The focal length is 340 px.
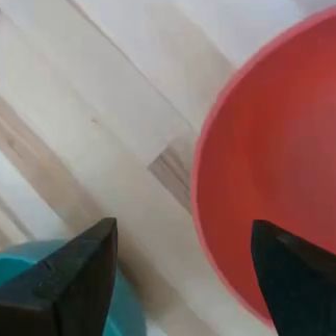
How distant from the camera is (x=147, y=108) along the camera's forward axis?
8.56 inches

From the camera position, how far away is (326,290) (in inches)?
2.68

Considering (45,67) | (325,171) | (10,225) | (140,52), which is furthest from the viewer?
(10,225)

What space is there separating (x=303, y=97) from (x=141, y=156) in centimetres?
10.6

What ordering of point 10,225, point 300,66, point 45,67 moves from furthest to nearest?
point 10,225 > point 45,67 > point 300,66

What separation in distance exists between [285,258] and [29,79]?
0.736ft

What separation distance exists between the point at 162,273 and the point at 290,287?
17.4 cm

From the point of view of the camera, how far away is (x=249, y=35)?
0.19 metres

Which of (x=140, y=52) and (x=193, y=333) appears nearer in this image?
(x=140, y=52)

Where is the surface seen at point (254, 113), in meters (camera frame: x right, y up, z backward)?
(0.042, 0.027, -0.168)

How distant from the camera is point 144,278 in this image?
253 mm

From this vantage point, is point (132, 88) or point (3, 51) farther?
point (3, 51)

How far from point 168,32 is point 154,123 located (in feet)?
0.18

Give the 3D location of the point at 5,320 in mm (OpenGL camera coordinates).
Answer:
(-21, -19, -41)

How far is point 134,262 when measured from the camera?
0.828 feet

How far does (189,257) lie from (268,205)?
0.08 meters

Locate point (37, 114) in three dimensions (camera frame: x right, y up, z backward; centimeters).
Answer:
(-9.8, 4.0, -24.9)

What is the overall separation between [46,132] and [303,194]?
18.3 cm

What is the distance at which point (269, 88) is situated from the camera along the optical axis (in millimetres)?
161

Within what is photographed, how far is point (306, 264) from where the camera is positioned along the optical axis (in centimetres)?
7.5

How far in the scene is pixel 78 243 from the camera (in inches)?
3.34

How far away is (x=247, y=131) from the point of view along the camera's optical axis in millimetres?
173

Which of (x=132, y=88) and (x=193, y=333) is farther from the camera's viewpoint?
(x=193, y=333)
